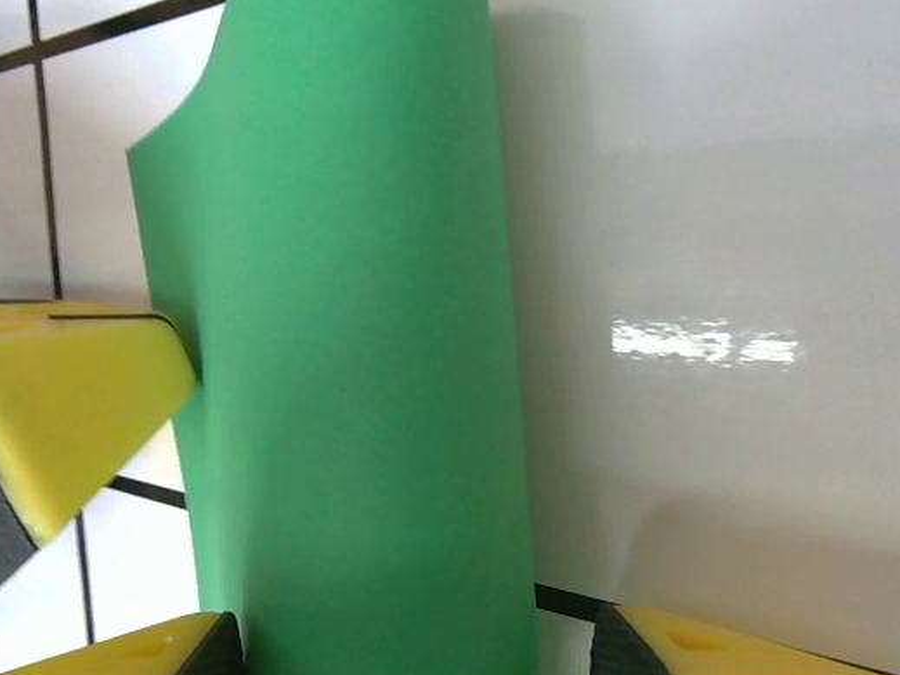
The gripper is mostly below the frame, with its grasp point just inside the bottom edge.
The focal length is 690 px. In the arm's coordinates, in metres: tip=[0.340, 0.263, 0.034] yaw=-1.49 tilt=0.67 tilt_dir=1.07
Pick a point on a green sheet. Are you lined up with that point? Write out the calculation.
Green sheet: pixel (319, 193)
Spot straight below the gripper: (416, 645)
Offset right in the image ≈ -0.003 m
Offset up in the image ≈ 0.058 m
Image right, in the arm's axes = (cos(yaw), sin(yaw)) = (cos(-1.49), sin(-1.49)) = (0.081, -0.997)
Image up, in the arm's axes = (-sin(yaw), cos(yaw)) = (0.997, 0.081)
Move = offset right * image right + offset up * image up = -0.003 * (0.081, -0.997) + 0.058 * (0.997, 0.081) = (0.058, 0.008) m
Target = tip + move = (0.340, 0.263) + (0.058, 0.008) = (0.398, 0.271) m
Distance to move = sqrt(0.058^2 + 0.008^2) = 0.059 m
Lined up (within 0.02 m)? 0.059 >= 0.02, so no
